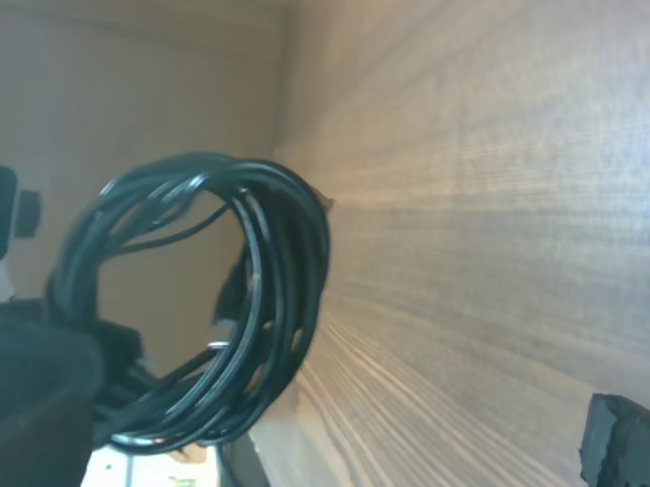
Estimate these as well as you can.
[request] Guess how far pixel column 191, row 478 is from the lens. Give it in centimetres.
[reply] about 223.9 cm
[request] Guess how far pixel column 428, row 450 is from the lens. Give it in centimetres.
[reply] about 35.9 cm
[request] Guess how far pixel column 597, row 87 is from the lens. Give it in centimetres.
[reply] about 23.7 cm
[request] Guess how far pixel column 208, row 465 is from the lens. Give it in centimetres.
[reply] about 212.6 cm
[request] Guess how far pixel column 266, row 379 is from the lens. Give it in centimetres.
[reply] about 16.6 cm
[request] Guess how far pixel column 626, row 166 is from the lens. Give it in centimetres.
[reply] about 21.8 cm
